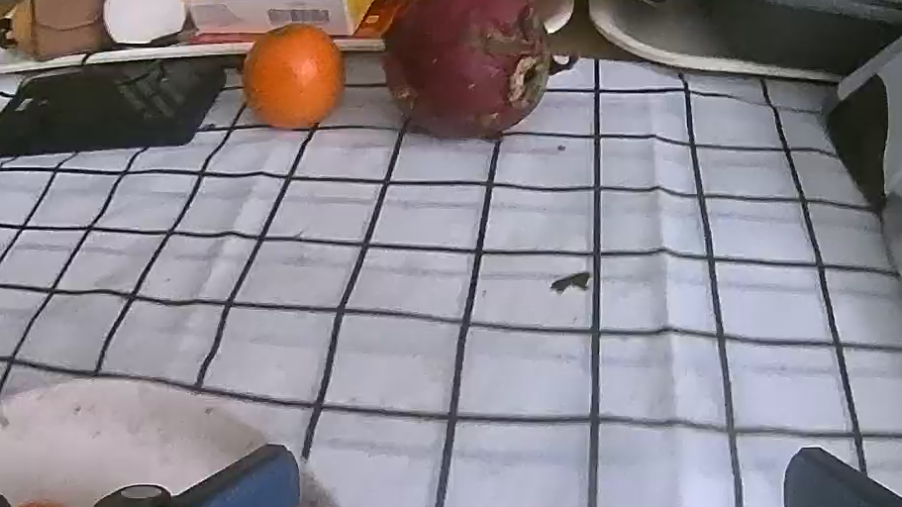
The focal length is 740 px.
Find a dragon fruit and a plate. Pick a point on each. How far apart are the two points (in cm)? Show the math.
Dragon fruit: at (470, 54), depth ≈ 30.1 cm
Plate: at (89, 435), depth ≈ 20.4 cm
Offset in the image plane ≈ 18.5 cm
Depth offset = 30.1 - 20.4 = 9.7 cm
Distance = √(offset in the image plane² + depth offset²) = √(18.5² + 9.7²) = 20.9 cm
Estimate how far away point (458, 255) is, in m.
0.292
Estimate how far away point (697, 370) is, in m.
0.253
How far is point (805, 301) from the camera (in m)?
0.277
